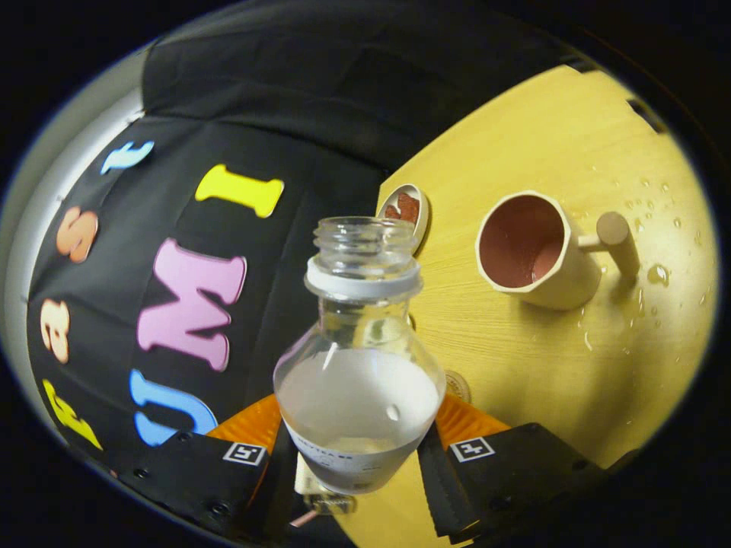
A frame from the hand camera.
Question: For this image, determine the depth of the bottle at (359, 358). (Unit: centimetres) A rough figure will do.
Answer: 8

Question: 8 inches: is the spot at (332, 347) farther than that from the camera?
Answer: No

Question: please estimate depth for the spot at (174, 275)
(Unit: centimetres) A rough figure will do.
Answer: 55

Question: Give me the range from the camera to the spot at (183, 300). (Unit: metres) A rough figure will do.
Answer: 0.54

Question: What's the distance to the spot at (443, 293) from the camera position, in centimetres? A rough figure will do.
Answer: 36

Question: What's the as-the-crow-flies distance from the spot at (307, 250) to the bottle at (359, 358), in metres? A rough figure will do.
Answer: 0.68

